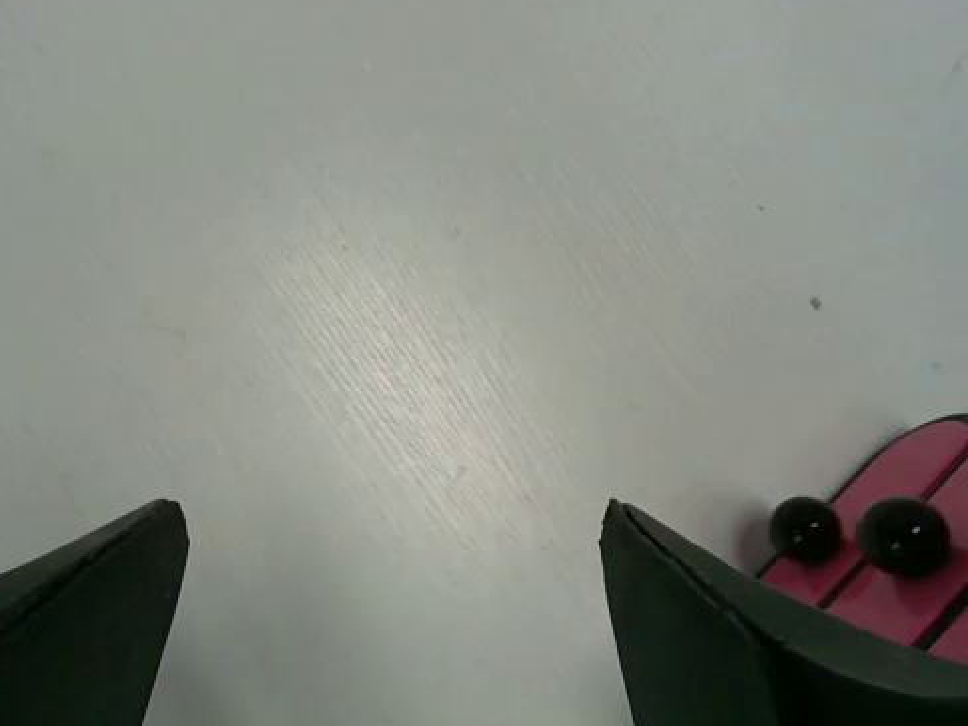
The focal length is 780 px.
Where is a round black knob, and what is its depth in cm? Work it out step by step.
Pixel: (901, 533)
Edge pixels: (903, 497), (903, 577)
Span in pixels = 577 - 497 = 80 px
True span: about 2.9 cm
Depth = focal length * true span / span in pixels = 780 * 2.9 / 80 = 28.3 cm
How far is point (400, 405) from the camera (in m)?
0.36
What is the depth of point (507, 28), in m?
0.38
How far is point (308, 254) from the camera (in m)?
0.36
